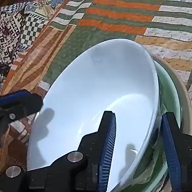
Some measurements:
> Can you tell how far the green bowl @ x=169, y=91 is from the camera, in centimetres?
13.2
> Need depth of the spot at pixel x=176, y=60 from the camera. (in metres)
0.203
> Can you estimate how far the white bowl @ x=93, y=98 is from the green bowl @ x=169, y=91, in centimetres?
8.6
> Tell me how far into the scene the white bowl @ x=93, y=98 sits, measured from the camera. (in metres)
0.200
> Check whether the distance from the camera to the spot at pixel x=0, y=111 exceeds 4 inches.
yes
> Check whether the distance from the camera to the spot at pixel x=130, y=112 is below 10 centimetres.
no
